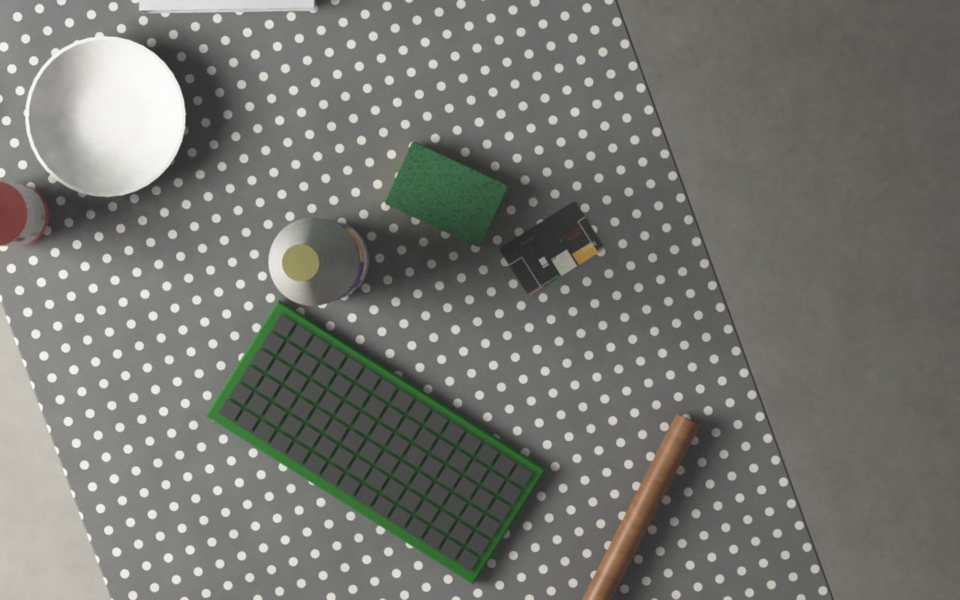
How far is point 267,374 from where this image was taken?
6.176 ft

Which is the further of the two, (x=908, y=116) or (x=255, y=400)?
(x=908, y=116)

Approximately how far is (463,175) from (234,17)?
10.48 inches

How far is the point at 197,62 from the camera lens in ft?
6.20

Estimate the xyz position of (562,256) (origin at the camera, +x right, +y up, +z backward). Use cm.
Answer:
(7.8, 4.2, -189.2)

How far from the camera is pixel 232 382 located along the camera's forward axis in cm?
188.3

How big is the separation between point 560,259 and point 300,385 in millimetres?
275

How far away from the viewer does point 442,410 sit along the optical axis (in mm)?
1883

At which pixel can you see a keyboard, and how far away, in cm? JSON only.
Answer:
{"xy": [376, 442], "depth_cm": 188.4}

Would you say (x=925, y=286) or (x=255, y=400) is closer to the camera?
(x=255, y=400)

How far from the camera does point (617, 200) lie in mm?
1892

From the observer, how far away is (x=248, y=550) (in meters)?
1.90

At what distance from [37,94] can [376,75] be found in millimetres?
319

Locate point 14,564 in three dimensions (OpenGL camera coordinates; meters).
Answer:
(-0.603, -0.343, -2.575)

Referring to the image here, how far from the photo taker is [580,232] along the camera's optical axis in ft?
6.21

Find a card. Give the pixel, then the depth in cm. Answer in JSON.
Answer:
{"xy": [551, 248], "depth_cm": 189.2}

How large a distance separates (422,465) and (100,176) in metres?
0.41

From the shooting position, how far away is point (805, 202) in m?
2.56
